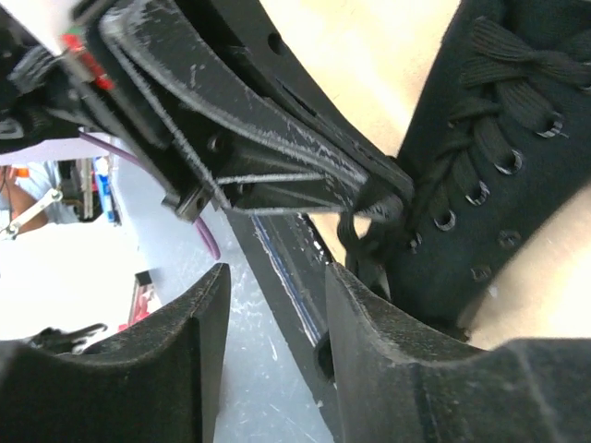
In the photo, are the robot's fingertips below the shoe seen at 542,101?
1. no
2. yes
2
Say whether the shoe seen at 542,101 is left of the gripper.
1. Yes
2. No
2
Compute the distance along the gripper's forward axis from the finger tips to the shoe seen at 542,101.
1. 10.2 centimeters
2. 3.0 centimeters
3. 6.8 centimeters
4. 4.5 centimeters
2
